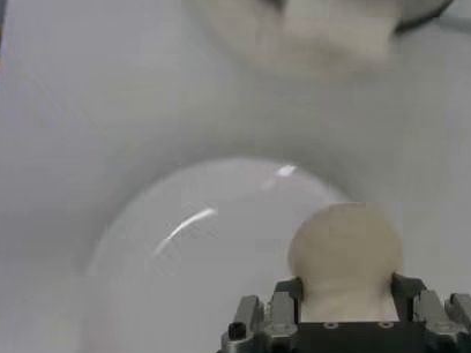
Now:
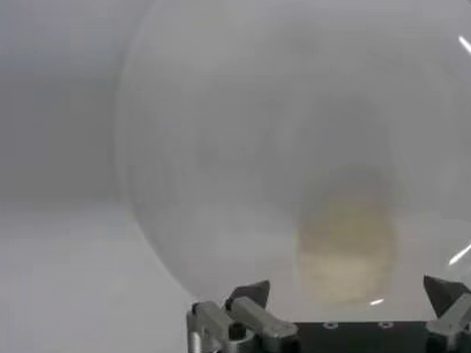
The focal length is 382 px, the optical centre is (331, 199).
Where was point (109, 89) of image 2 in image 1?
[76, 263]
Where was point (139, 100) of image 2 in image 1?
[97, 276]
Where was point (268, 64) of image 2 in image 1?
[198, 246]
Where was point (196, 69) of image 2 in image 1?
[144, 252]
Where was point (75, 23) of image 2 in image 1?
[59, 217]
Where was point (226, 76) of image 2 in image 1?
[166, 256]
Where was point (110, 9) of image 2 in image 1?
[86, 207]
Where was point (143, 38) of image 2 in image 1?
[107, 234]
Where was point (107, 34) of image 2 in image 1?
[81, 224]
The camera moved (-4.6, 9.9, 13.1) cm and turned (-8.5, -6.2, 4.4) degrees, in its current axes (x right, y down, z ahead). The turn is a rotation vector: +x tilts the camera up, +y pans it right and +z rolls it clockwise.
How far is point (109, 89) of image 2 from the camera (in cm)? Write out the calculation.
Same point in image 1: (76, 263)
Lens distortion: small
Corrected for the turn = (76, 263) rotated by (8.5, 6.2, -4.4) degrees = (138, 220)
Disparity in y = 220 - 89 = 131 px
Pixels from centre = 220 - 199 = 21 px
Depth = (focal length * move down - pixels from centre * move ahead) / disparity = (382 * 9.9 - 21 * 13.1) / 131 = (3781.8 - 275.1) / 131 = 3506.7 / 131 = 26.8 cm
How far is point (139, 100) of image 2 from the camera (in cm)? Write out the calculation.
Same point in image 1: (97, 276)
Lens distortion: small
Corrected for the turn = (97, 276) rotated by (8.5, 6.2, -4.4) degrees = (158, 230)
Disparity in y = 230 - 100 = 130 px
Pixels from centre = 230 - 199 = 31 px
Depth = (focal length * move down - pixels from centre * move ahead) / disparity = (382 * 9.9 - 31 * 13.1) / 130 = (3781.8 - 406.1) / 130 = 3375.7 / 130 = 26.0 cm
